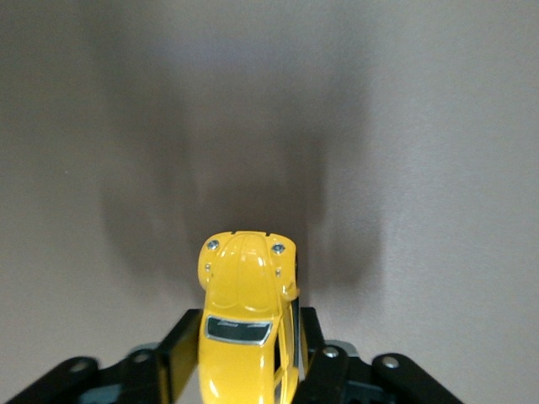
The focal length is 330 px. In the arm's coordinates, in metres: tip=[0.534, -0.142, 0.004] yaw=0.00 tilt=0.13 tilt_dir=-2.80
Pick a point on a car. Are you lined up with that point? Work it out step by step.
Car: pixel (248, 320)
Where the gripper would land: (250, 321)
Gap right in the picture ≈ 0.006 m
Gap up in the picture ≈ 0.019 m
Picture right, in the arm's axes = (cos(yaw), sin(yaw)) = (cos(0.00), sin(0.00)) = (1.000, 0.000)
Picture up, in the arm's axes = (-sin(yaw), cos(yaw)) = (0.000, 1.000)
Move = gap right * picture right + gap up * picture up = 0.006 * (1.000, 0.000) + 0.019 * (0.000, 1.000) = (0.006, 0.019) m
Goal = tip + move = (0.534, -0.142) + (0.006, 0.019) = (0.540, -0.123) m
Length of the move = sqrt(0.006^2 + 0.019^2) = 0.01992 m
Lined up (within 0.02 m)? 0.01992 < 0.02, so yes
